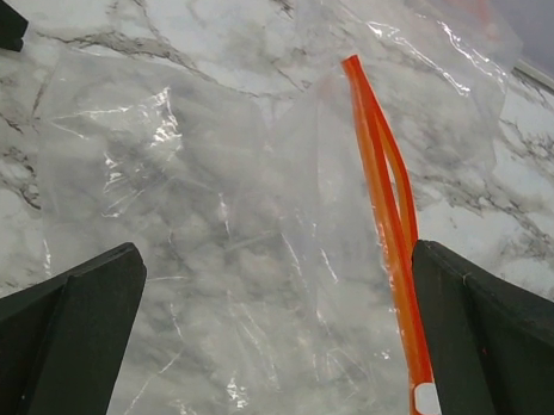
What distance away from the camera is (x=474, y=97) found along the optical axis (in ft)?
1.680

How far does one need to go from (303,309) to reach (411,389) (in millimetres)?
113

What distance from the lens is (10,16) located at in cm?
27.0

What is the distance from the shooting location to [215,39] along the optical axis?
0.375 m

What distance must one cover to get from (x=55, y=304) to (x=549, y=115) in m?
0.660

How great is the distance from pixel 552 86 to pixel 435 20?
0.791ft

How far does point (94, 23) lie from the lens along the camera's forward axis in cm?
33.0

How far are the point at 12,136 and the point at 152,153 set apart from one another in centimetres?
8.2

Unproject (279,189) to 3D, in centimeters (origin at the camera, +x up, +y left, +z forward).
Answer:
(1.4, -0.3, 36.2)

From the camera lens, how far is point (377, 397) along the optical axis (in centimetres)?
34.7

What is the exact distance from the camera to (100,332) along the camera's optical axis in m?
0.118

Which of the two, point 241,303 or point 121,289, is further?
point 241,303

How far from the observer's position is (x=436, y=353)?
0.417ft

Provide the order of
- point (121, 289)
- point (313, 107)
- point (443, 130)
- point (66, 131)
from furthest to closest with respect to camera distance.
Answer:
point (443, 130) > point (313, 107) > point (66, 131) > point (121, 289)

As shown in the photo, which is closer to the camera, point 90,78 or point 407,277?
point 407,277

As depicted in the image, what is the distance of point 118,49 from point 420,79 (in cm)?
30.9

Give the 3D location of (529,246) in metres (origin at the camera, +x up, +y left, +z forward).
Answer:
(-0.042, -0.272, 0.489)

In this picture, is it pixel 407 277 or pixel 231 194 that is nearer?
pixel 407 277

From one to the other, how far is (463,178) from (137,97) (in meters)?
0.327

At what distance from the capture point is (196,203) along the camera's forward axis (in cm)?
32.6

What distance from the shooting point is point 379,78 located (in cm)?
45.6

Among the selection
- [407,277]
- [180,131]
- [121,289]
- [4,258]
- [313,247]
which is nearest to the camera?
[121,289]

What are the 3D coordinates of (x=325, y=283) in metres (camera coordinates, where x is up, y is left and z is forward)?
(-0.057, -0.037, 0.355)
